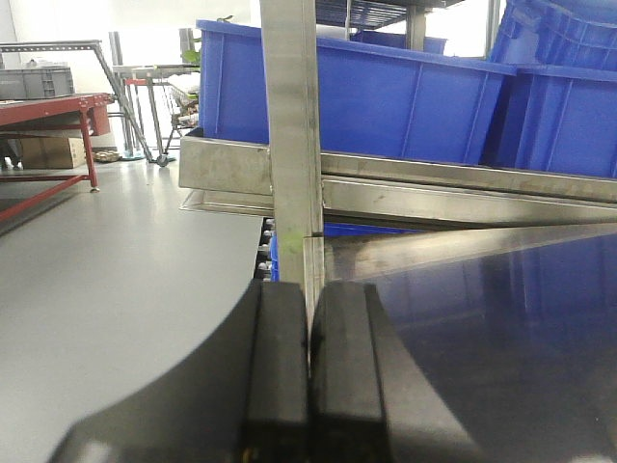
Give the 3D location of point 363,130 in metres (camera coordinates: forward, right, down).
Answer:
(0.716, 0.099, -0.120)

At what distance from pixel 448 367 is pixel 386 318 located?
0.897 ft

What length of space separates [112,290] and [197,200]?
1.466 metres

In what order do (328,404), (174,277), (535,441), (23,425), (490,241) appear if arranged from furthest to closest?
(174,277) > (23,425) > (490,241) > (535,441) > (328,404)

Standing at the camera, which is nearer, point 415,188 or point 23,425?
point 415,188

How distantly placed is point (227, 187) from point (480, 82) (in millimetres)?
398

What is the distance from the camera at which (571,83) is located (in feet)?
2.125

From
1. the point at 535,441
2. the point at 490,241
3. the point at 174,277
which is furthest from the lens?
the point at 174,277

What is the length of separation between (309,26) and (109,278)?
5.974 feet

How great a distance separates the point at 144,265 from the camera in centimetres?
220.2

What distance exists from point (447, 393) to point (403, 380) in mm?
266

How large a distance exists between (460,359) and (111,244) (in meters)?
2.403

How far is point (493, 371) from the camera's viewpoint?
33.4 cm

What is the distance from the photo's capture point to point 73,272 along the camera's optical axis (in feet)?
7.080

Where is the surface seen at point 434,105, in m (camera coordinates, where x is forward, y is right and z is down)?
(0.710, 0.202, -0.155)

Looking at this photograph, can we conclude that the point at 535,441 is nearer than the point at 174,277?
Yes

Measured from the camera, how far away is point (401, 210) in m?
0.620

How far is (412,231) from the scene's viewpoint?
2.057ft

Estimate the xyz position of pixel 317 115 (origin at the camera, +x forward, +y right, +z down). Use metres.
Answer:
(0.570, 0.023, -0.114)

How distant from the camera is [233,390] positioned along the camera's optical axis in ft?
0.243

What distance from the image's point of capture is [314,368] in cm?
8.7

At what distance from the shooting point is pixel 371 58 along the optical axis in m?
0.680

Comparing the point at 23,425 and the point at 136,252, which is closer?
the point at 23,425
